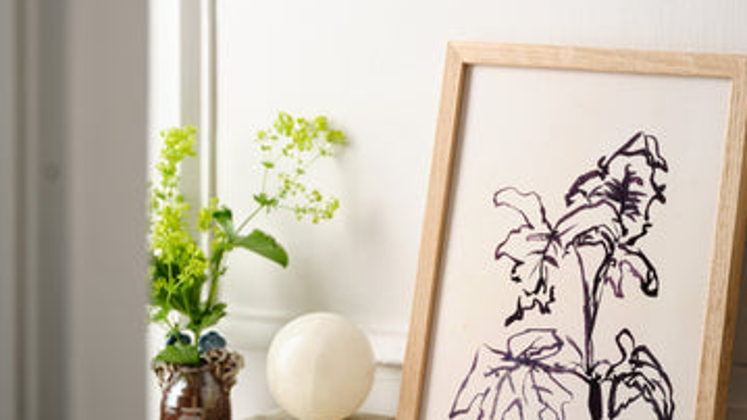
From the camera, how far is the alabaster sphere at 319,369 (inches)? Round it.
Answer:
57 inches
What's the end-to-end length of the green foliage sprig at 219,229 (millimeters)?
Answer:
181 millimeters
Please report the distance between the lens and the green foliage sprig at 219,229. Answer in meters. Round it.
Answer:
1.60 meters
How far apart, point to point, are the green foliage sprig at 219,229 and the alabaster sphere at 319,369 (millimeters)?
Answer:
184 millimeters
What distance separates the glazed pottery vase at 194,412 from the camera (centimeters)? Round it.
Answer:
152 centimeters
